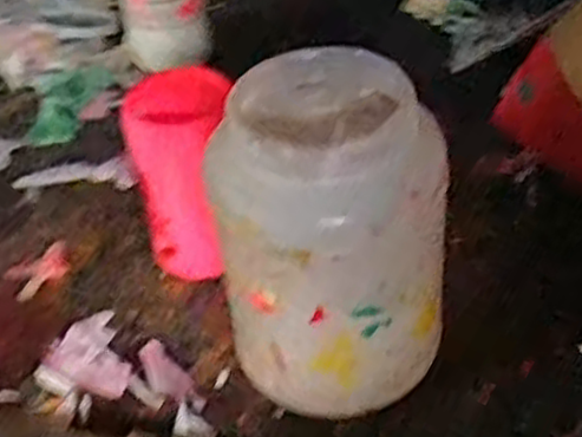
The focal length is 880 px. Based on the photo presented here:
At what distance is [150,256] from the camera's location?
80.1cm

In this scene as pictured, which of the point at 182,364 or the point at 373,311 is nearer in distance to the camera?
the point at 373,311

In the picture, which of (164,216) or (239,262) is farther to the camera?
(164,216)

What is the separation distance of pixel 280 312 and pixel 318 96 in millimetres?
158

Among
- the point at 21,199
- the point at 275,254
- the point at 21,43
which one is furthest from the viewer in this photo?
the point at 21,43

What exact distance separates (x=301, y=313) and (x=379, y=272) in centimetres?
5.9

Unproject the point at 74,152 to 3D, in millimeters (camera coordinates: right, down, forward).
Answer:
(-227, -69, 937)

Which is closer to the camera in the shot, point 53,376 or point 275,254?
point 275,254

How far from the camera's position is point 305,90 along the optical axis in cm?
62.6

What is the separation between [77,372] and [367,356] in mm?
246

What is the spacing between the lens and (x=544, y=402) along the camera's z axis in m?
0.683

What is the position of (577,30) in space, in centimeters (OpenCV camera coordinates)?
(29.7, -19.5, 90.4)

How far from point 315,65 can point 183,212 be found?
0.644 ft

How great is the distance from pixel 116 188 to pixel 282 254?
0.373 meters

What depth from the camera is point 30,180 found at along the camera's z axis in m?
0.920

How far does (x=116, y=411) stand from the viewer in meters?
0.695

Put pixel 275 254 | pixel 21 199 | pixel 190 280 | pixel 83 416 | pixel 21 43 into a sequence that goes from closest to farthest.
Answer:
pixel 275 254 < pixel 83 416 < pixel 190 280 < pixel 21 199 < pixel 21 43

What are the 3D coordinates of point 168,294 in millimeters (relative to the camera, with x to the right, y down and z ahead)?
(-108, 67, 776)

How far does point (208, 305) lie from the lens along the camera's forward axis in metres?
0.760

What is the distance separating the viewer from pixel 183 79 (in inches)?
28.43

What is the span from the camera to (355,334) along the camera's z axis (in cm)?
59.2

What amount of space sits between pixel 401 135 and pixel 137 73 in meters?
0.582

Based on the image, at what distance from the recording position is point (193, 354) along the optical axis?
731 mm
